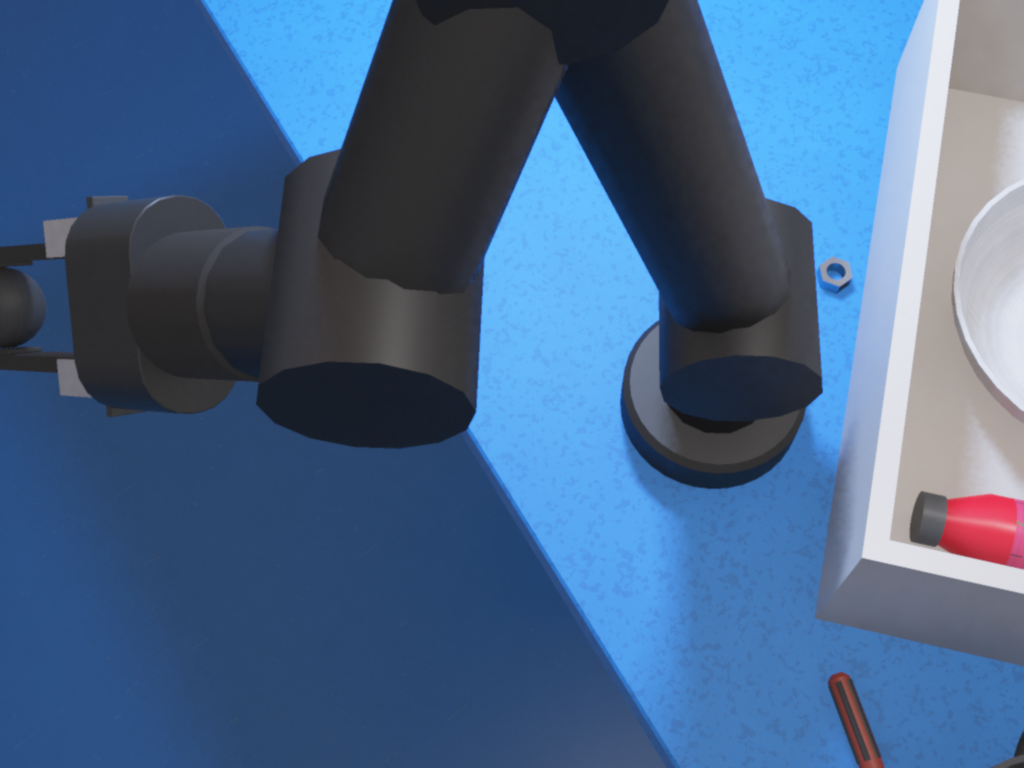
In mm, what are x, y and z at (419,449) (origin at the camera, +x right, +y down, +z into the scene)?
(-118, 84, 1686)

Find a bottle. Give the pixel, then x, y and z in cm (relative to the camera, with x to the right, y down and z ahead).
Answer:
(971,526), at (25.7, 8.0, 73.8)

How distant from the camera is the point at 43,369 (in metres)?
0.69

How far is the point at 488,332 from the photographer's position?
0.84 meters

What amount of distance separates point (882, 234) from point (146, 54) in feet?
4.67

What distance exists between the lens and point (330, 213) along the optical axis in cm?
48.2

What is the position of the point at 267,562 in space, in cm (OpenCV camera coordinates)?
(-30.1, 22.0, 162.7)

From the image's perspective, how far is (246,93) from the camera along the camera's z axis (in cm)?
191.9

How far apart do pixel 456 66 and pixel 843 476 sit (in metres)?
0.42

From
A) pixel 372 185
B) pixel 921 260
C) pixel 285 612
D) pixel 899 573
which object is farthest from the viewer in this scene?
pixel 285 612

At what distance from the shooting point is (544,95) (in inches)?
17.74

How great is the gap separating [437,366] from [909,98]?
478 millimetres

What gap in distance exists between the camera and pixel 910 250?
72.2cm

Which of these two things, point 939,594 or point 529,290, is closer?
point 939,594

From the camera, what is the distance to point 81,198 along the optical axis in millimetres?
1848

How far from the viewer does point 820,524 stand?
30.83 inches

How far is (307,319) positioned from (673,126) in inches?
6.18

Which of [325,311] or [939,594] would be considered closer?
[325,311]
